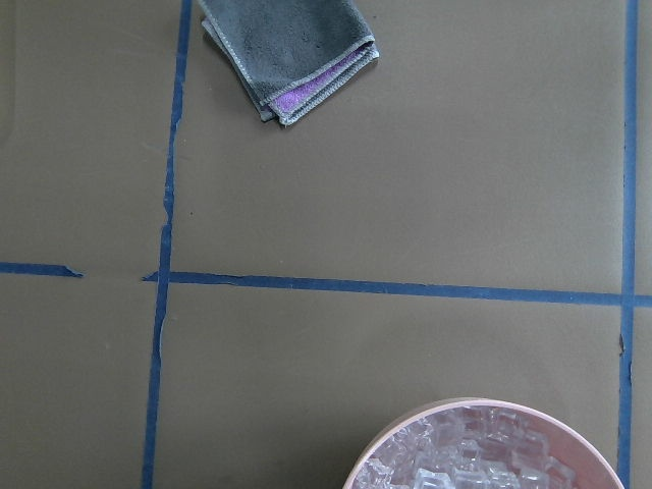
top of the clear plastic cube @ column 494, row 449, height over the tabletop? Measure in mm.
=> 49 mm
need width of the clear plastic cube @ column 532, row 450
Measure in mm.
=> 23 mm
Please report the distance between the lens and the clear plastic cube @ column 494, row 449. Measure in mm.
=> 351 mm
